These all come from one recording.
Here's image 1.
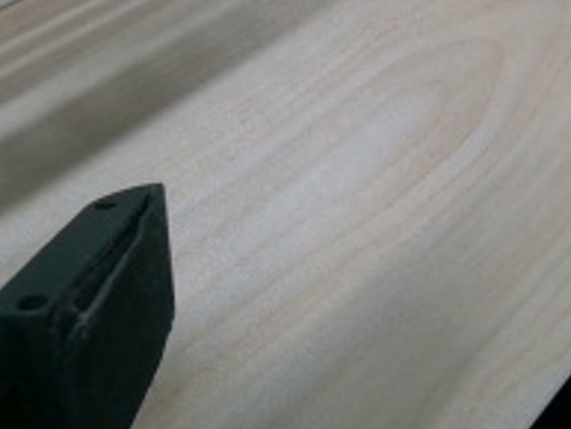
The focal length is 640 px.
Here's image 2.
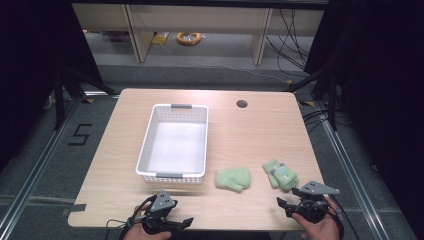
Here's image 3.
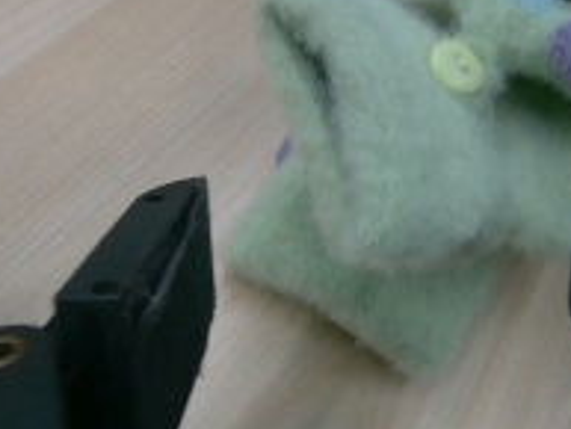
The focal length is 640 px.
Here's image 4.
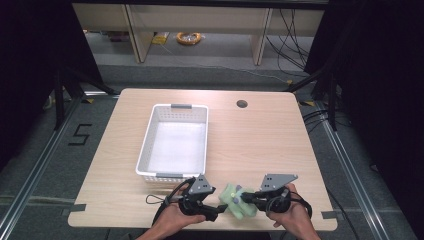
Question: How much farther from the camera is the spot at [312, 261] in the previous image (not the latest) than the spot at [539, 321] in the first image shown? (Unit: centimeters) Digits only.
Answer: 2.8

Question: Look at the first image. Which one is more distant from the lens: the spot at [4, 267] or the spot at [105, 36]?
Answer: spot at [105, 36]

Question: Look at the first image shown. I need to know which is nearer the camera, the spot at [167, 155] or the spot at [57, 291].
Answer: spot at [57, 291]

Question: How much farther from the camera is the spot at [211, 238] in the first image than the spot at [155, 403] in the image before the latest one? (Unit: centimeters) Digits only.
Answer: 4.8

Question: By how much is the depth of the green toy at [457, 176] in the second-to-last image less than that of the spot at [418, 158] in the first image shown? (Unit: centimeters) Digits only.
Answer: 3.0

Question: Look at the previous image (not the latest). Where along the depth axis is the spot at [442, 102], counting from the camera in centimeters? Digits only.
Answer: 11.2

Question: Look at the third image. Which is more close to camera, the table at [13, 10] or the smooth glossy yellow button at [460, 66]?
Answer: smooth glossy yellow button

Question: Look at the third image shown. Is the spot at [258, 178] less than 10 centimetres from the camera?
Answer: No

